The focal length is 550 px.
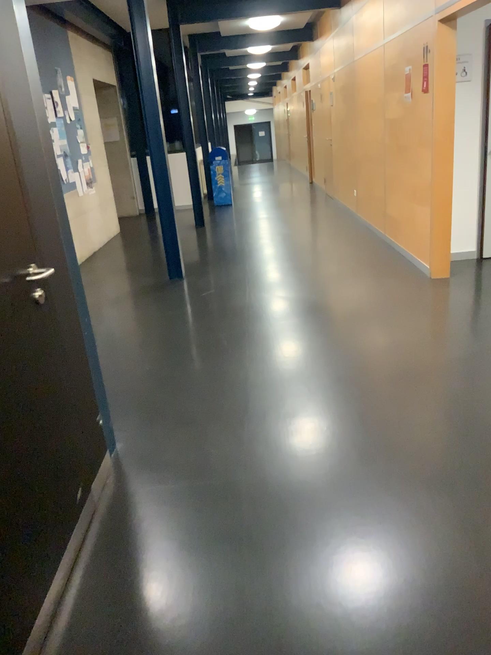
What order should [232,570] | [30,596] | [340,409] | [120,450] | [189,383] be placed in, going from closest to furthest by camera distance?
[30,596], [232,570], [120,450], [340,409], [189,383]

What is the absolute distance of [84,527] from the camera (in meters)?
2.10

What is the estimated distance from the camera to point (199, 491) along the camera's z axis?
226 centimetres

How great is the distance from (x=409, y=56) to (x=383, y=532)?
413 cm

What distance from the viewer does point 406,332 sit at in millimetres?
3641

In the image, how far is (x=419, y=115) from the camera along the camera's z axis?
462 cm

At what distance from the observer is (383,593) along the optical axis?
5.53 feet

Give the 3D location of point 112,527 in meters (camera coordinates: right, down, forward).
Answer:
(-0.51, 0.80, 2.10)

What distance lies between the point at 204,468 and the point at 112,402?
2.97 ft

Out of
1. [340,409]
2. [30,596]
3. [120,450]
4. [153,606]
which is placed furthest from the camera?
[340,409]

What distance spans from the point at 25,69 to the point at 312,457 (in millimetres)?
1849

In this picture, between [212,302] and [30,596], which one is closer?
[30,596]

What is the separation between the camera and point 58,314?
204cm

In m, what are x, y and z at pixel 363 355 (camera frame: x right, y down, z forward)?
(0.73, 0.22, 3.37)

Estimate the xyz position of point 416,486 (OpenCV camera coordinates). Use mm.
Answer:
(680, 653, 2150)

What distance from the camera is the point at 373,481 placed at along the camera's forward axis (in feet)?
7.24

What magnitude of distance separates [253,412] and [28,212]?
61.2 inches

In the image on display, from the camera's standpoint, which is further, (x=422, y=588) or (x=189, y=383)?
(x=189, y=383)

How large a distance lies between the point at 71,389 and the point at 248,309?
244cm

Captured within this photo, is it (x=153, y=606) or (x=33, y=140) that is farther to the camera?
(x=33, y=140)

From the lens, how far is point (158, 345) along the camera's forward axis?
3.87 m

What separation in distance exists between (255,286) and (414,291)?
1380mm

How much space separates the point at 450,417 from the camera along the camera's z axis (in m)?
2.61
